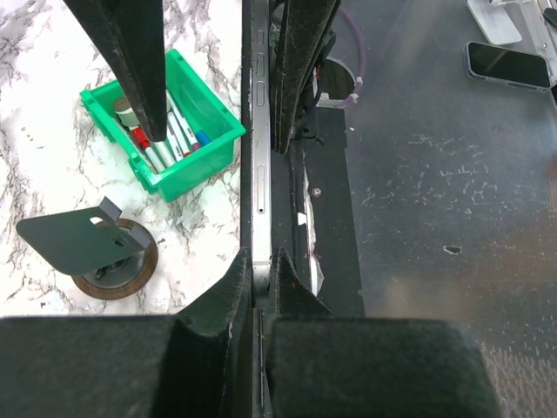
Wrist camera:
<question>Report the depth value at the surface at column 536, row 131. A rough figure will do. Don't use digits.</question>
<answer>Five hundred fifty-one millimetres</answer>
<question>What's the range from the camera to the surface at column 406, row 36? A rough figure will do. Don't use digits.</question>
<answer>Five hundred eighty-one millimetres</answer>
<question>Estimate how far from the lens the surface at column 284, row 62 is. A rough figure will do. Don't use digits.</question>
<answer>One hundred twenty-five millimetres</answer>
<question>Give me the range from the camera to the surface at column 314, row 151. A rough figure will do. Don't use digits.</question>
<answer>Four hundred seventy-six millimetres</answer>
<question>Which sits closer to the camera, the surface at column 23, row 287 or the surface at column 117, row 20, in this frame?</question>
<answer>The surface at column 117, row 20</answer>
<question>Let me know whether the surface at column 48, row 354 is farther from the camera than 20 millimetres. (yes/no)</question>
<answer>Yes</answer>
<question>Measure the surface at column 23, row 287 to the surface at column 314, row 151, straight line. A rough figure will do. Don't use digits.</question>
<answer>Three hundred eighty-three millimetres</answer>
